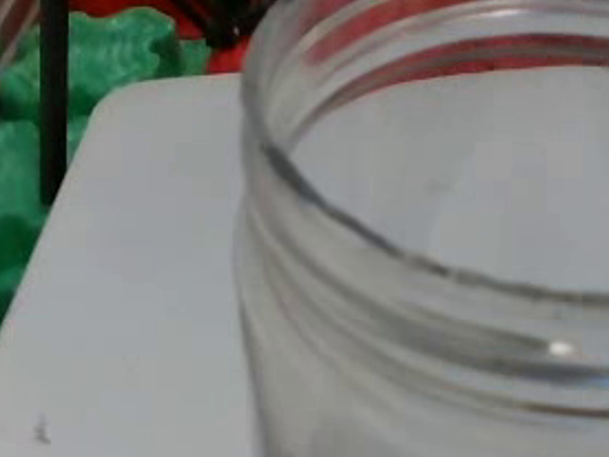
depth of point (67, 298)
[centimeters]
63.5 centimeters
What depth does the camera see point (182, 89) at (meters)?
0.781 meters
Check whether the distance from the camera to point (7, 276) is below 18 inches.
No
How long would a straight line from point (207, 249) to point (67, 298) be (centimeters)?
7.2 centimeters
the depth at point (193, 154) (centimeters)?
72.2 centimeters
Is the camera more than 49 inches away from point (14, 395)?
No
